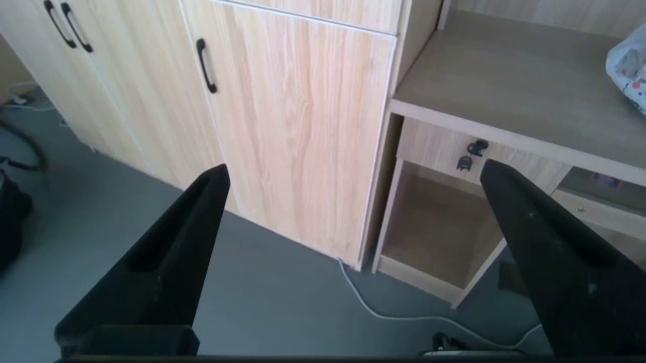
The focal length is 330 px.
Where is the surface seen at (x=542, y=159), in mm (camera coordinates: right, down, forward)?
(376, -49, 563)

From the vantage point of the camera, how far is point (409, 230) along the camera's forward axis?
3.544ft

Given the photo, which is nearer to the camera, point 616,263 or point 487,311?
point 616,263

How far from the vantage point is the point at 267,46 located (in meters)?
0.624

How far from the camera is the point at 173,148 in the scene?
40.68 inches

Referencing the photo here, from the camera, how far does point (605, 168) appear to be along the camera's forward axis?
0.517 m

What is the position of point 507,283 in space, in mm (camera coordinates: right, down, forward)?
(605, 312, 1082)

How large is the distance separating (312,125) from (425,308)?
2.288ft

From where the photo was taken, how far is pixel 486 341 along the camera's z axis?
98.1cm

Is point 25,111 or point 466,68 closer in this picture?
point 466,68

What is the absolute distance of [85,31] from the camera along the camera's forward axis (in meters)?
0.828

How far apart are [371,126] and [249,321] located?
0.711 m

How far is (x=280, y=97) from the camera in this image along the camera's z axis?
2.287ft

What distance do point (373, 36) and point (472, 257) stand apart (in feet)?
2.418

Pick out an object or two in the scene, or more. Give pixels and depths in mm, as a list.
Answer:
- black handle (205, 66): 723 mm
- open niche (434, 222): 1098 mm
- grey floor (273, 292): 1067 mm
- cabinet door (293, 120): 727 mm

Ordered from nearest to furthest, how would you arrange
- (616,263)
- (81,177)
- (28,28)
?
(616,263), (28,28), (81,177)

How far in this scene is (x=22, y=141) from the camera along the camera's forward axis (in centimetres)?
144.1

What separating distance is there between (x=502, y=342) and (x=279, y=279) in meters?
0.702
